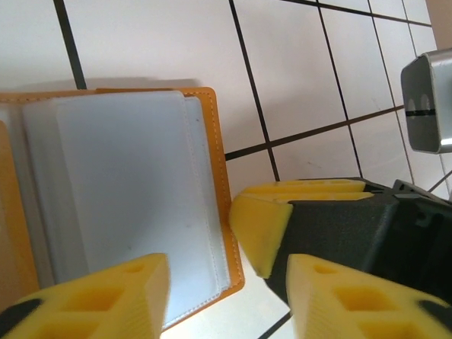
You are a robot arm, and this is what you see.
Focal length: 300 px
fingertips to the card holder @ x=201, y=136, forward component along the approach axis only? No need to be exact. approx. 7 cm
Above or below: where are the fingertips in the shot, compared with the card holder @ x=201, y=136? below
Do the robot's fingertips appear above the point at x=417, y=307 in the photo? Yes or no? yes
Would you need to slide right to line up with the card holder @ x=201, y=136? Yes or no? no
